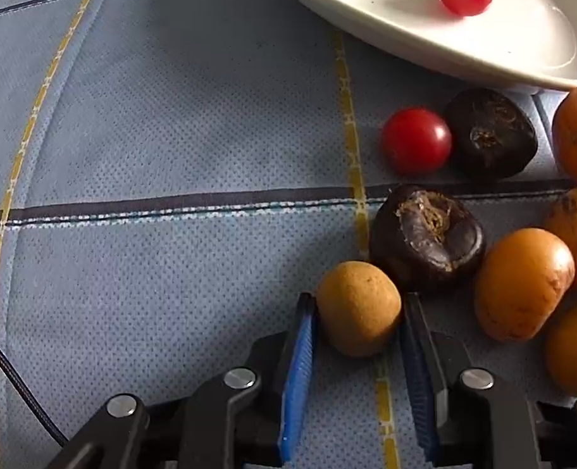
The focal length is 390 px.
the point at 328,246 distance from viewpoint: 140 mm
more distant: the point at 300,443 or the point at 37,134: The point at 37,134
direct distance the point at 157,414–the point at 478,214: 136 mm
